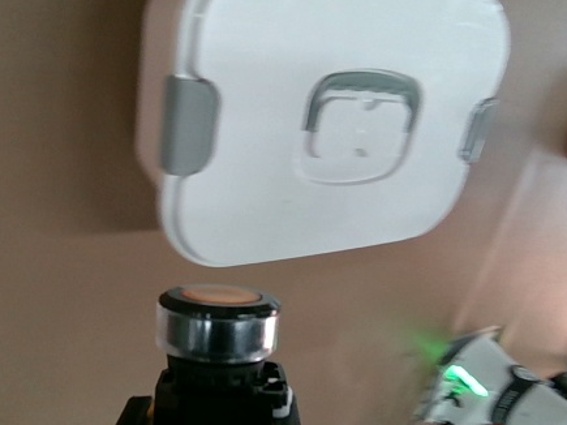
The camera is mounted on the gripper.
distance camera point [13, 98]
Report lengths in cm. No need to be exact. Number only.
40

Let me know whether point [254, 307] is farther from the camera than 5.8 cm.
Yes.

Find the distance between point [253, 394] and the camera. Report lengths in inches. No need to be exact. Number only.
5

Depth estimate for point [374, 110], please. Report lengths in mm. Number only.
422

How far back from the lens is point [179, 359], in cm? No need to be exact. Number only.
14

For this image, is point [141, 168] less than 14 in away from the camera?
No.

